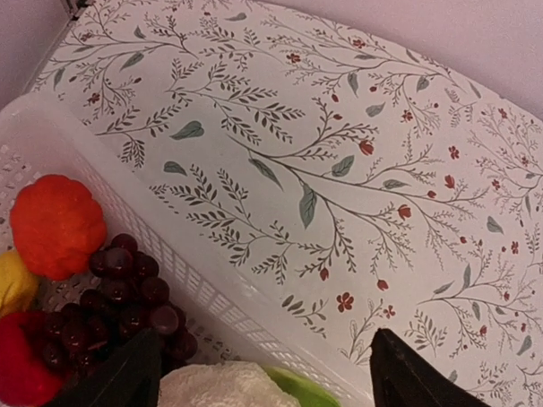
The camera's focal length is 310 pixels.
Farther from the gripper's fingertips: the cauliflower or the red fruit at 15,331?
The red fruit.
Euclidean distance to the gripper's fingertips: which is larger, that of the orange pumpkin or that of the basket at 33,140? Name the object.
The basket.
